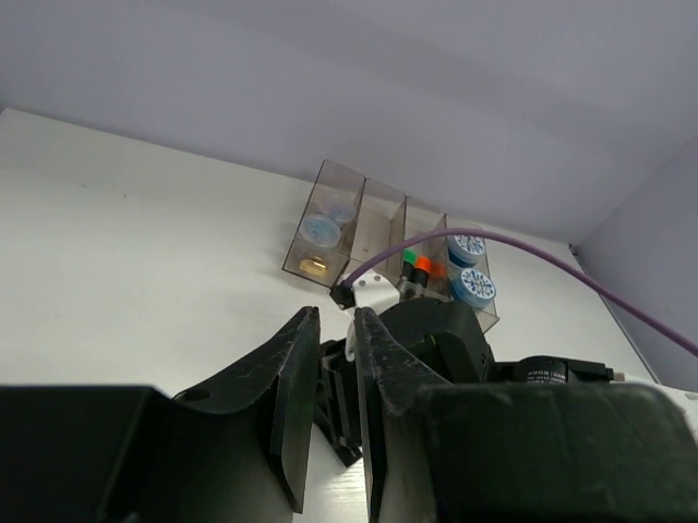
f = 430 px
How far away does point (551, 96) sit from the point where this was shot? Give it in meters. Digits only.
Answer:
0.720
Let me know whether point (135, 147) is farther from the camera than 0.3 meters.
Answer:
yes
In the actual world, point (382, 186) is how far from point (664, 272)? Give it in meters. Digits only.
Answer:
0.595
